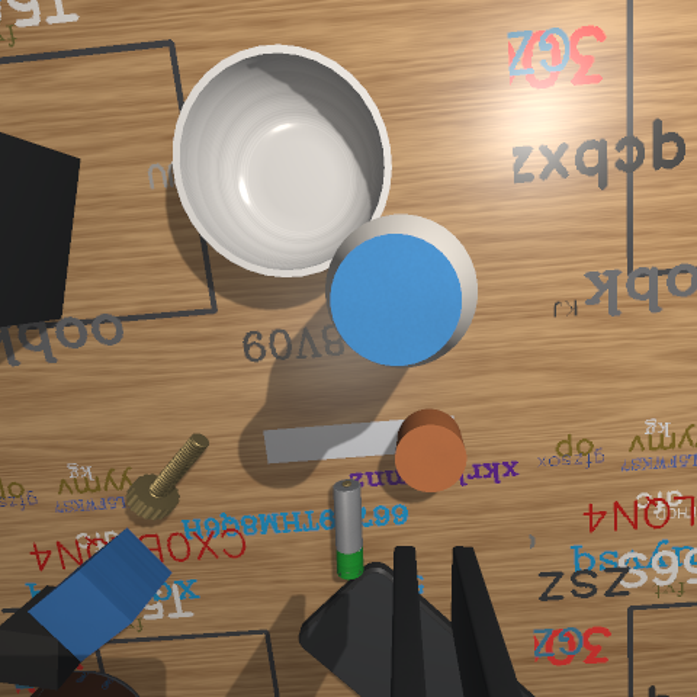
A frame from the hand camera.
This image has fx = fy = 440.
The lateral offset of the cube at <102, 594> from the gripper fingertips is 15.1 centimetres to the left.
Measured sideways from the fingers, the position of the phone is 2.7 centimetres to the left.
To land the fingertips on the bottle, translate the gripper 0.8 centimetres to the left, 7.7 centimetres up and 1.4 centimetres back.
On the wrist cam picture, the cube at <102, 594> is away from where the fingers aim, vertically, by 5.9 centimetres down.
